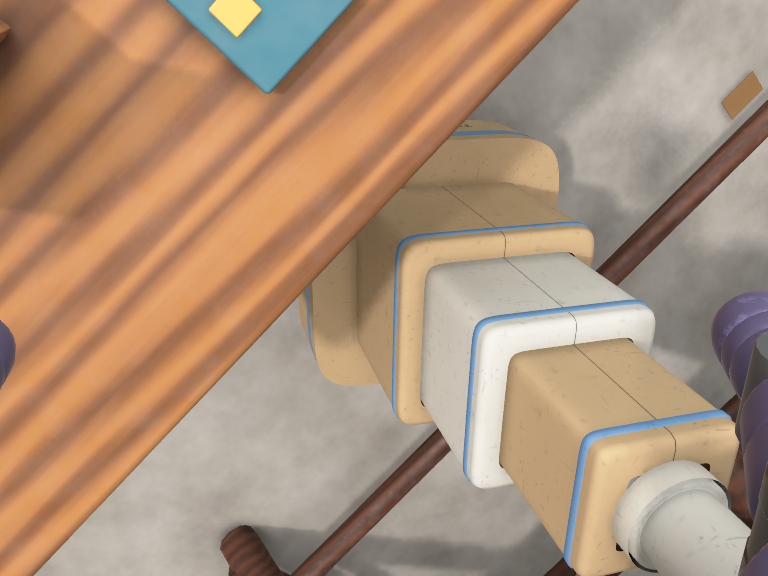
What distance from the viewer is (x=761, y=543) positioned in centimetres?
8.6

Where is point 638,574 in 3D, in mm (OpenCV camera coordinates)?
(829, 933, 2313)

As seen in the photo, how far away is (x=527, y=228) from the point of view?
1.126 metres

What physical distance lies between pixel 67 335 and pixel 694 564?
611 millimetres

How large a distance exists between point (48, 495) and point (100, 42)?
414 mm

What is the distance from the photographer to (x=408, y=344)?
1121 mm

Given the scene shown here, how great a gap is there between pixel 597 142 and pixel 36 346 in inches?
52.98

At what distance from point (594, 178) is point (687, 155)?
25.1 cm

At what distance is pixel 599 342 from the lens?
0.938 m

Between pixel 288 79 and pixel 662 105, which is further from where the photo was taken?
pixel 662 105

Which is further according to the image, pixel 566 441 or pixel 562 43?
pixel 562 43

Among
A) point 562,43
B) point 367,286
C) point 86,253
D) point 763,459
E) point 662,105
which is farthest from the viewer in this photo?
point 662,105

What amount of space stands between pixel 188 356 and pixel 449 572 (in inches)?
64.71

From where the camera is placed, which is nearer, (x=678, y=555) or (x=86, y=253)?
(x=86, y=253)

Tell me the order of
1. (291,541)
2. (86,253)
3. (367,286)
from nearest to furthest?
1. (86,253)
2. (367,286)
3. (291,541)

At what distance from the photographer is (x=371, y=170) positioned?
62.7 cm

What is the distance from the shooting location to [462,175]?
1346 millimetres

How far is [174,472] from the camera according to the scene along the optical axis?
5.447ft

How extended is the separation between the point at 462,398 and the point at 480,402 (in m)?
0.057

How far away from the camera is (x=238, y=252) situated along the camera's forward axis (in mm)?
623

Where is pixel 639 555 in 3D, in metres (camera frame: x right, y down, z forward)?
(0.271, 0.284, 0.754)

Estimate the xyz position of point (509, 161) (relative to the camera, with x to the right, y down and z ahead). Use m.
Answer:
(0.241, -0.243, 1.362)

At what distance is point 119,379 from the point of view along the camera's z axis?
0.638m
